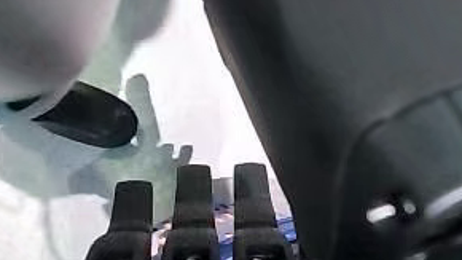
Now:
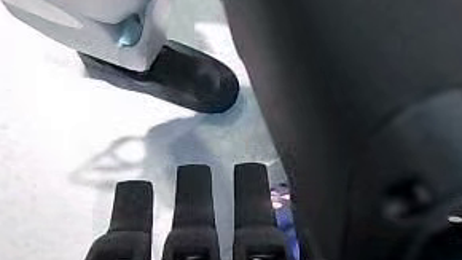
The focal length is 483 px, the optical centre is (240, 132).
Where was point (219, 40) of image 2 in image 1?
[122, 80]
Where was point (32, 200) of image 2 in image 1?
out of view
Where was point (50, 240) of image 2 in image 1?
out of view
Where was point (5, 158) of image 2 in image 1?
out of view
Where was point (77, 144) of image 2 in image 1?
out of view
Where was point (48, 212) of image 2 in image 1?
out of view
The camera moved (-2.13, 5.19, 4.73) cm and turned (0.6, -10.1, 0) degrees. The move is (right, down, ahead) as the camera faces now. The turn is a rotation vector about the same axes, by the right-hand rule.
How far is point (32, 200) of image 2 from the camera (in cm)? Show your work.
Match in image 1: out of view, so can't triangulate
Depth by eye ~ 57.4 cm
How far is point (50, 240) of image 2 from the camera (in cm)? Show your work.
Match in image 1: out of view, so can't triangulate
Depth by eye ~ 57.8 cm
